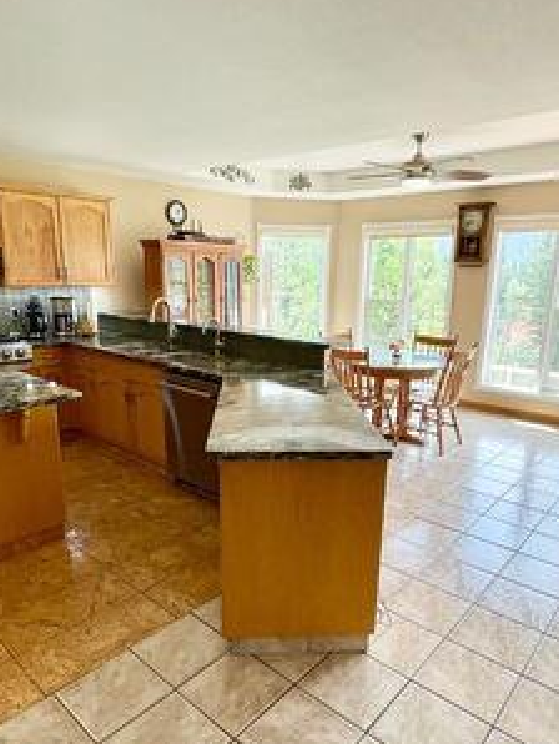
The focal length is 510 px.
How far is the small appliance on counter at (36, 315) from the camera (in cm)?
469.9
